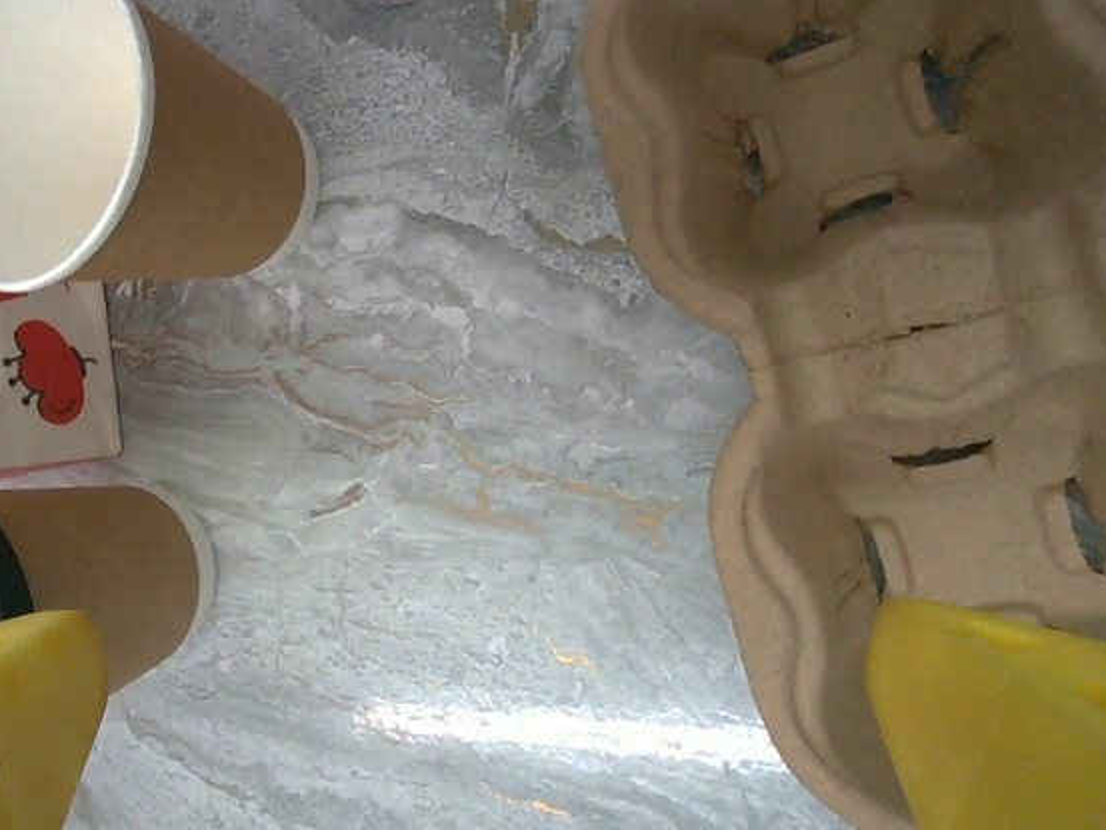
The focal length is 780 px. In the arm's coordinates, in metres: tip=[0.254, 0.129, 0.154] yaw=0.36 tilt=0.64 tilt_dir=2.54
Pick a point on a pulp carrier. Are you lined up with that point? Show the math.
Pulp carrier: pixel (877, 271)
Spot straight below the gripper: (679, 503)
Offset right in the image ≈ 0.051 m
Offset up in the image ≈ 0.055 m
Image right, in the arm's axes = (cos(yaw), sin(yaw)) = (cos(0.36), sin(0.36)) = (0.936, 0.352)
Image up, in the arm's axes = (-sin(yaw), cos(yaw)) = (-0.352, 0.936)
Move = offset right × image right + offset up × image up = 0.051 × (0.936, 0.352) + 0.055 × (-0.352, 0.936) = (0.028, 0.069) m
New position = tip + move = (0.254, 0.129) + (0.028, 0.069) = (0.282, 0.198) m
Length of the move = √(0.028² + 0.069²) = 0.074 m
Lined up (within 0.02 m)? 0.074 ≥ 0.02, so no
